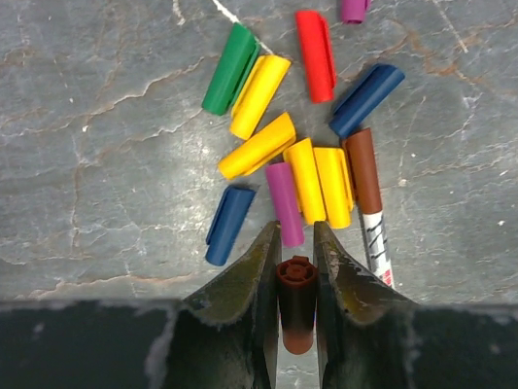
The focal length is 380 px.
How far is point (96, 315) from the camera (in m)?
0.034
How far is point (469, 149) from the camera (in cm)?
19.6
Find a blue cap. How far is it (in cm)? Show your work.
Position in the image: (382, 79)
Opposite edges: (333, 129), (394, 66)
Size in pixels = sqrt((394 - 333)^2 + (129 - 66)^2) = 88 px
Physical size: about 4.0 cm
Depth = focal length * physical size / size in pixels = 380 * 4.0 / 88 = 17.3 cm
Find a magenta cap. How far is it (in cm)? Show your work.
Position in the image: (279, 174)
Opposite edges: (276, 163), (297, 245)
Size in pixels = sqrt((297 - 276)^2 + (245 - 163)^2) = 85 px
Physical size: about 4.1 cm
Depth = focal length * physical size / size in pixels = 380 * 4.1 / 85 = 18.3 cm
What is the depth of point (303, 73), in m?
0.184
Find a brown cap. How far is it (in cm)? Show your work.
Position in the image: (359, 145)
Opposite edges: (355, 132), (370, 213)
Size in pixels = sqrt((370 - 355)^2 + (213 - 132)^2) = 82 px
Physical size: about 4.0 cm
Depth = focal length * physical size / size in pixels = 380 * 4.0 / 82 = 18.5 cm
